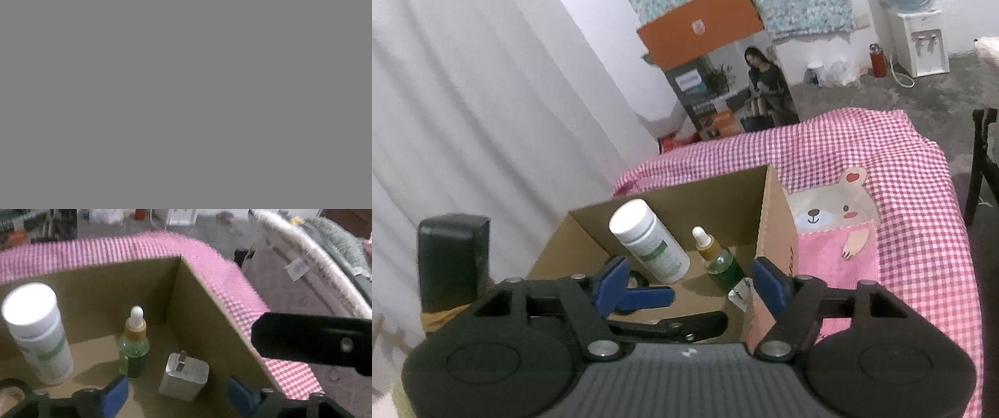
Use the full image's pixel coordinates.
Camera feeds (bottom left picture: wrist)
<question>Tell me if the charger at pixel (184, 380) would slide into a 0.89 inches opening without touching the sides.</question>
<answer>nope</answer>
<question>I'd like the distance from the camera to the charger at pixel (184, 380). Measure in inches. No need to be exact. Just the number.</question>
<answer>9</answer>
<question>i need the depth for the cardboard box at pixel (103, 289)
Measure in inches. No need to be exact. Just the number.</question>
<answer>9</answer>
